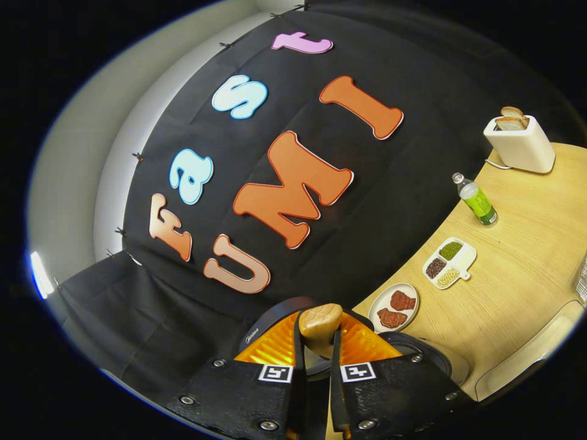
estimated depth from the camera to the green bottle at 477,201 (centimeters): 33
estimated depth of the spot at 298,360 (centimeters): 8
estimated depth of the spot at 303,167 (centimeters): 63
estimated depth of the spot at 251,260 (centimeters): 78
